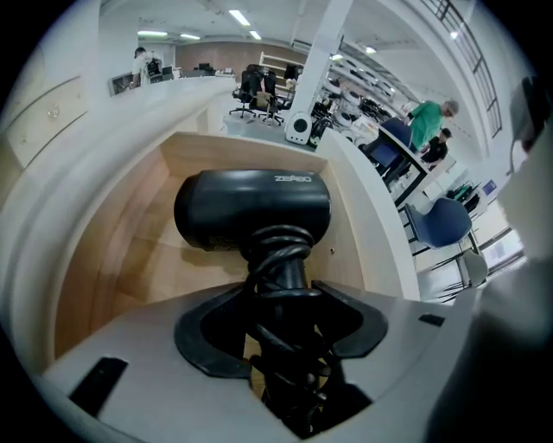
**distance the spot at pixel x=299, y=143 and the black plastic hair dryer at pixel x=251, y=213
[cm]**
190.6 centimeters

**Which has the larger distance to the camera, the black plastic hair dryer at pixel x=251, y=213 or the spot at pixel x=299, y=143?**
The spot at pixel x=299, y=143

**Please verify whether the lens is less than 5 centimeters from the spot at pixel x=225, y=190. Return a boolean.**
False

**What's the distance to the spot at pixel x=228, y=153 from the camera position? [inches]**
6.2 inches

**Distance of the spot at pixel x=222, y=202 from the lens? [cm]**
9.5 centimeters

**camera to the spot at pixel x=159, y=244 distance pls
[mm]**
123 millimeters

